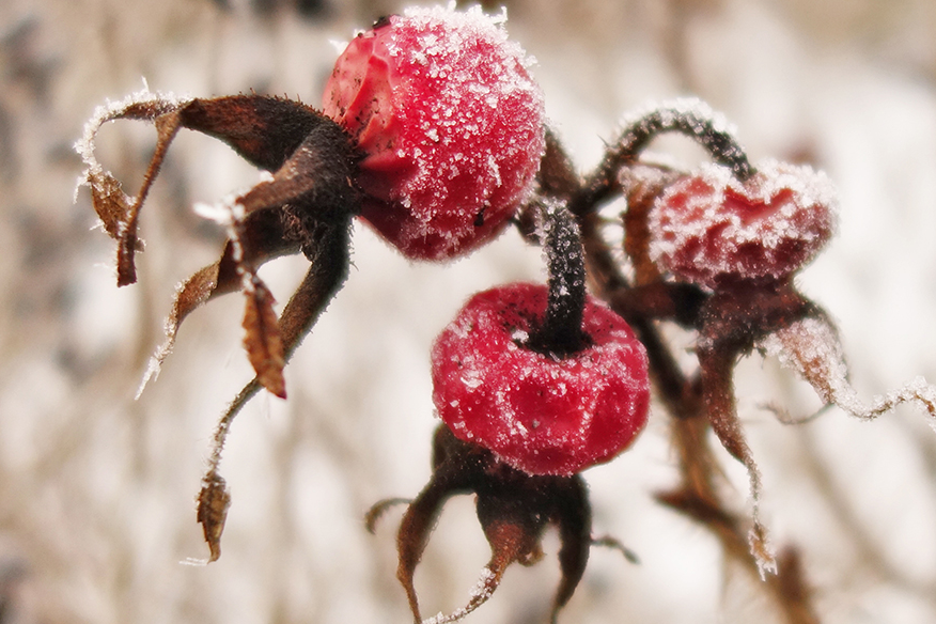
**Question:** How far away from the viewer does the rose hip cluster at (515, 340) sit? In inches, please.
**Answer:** 3.6 inches

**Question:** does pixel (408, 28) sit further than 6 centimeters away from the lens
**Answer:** yes

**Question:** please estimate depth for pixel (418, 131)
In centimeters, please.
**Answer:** 8.5 centimeters

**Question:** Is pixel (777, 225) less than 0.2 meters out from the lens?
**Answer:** yes

